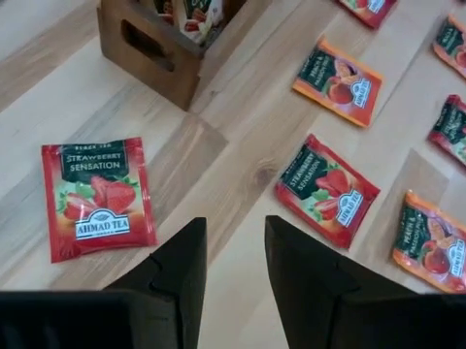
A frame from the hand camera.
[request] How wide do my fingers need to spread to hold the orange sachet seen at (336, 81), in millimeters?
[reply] 73mm
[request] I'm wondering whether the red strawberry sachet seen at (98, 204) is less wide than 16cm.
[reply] yes
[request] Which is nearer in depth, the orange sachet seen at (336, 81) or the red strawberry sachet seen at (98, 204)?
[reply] the red strawberry sachet
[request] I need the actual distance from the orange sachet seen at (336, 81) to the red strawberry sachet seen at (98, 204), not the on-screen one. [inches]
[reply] 8.8in
